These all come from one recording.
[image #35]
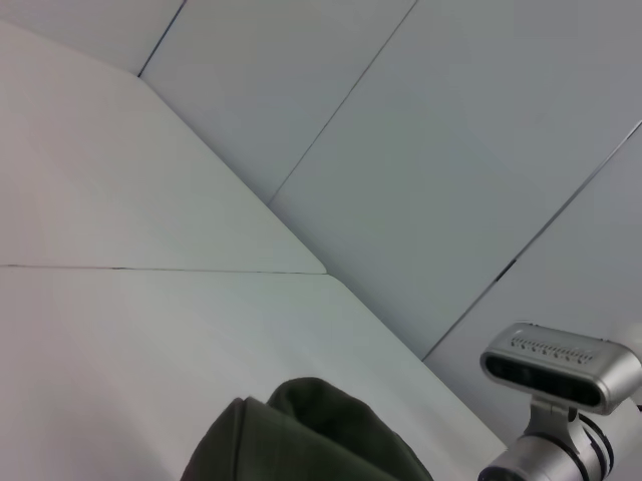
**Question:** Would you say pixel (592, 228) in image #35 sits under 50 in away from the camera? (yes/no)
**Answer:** yes

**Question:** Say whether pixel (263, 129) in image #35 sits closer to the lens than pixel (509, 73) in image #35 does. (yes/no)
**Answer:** no

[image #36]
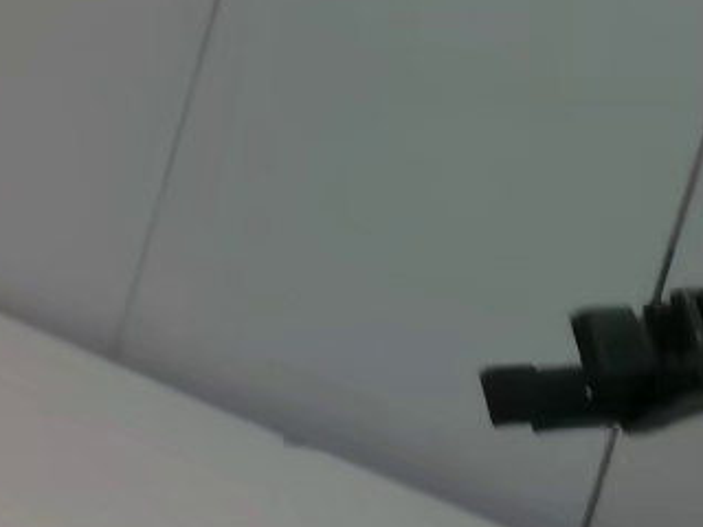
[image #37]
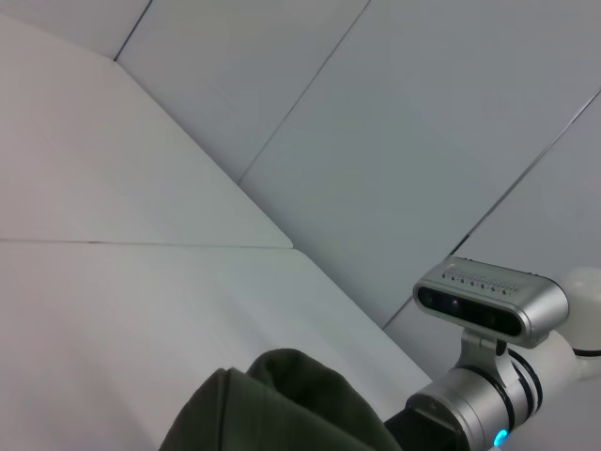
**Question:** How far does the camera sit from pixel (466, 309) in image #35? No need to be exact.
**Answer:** 37 in

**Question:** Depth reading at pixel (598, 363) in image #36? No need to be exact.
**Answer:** 17 in

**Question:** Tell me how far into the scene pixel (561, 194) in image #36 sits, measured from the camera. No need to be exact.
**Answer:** 35 in

